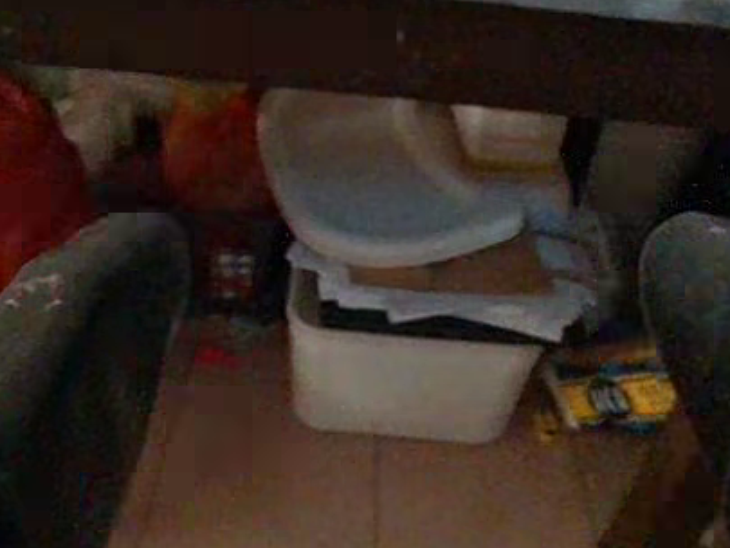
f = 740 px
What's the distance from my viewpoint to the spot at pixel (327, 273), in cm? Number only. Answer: 83.2
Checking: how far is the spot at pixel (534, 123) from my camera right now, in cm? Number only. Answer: 93.4
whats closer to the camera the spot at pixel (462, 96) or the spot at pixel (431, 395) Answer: spot at pixel (462, 96)
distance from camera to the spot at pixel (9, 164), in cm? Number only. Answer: 62.2
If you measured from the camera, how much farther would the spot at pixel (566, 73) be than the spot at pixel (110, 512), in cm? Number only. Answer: 34.0
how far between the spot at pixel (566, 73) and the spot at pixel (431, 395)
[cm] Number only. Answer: 55.3
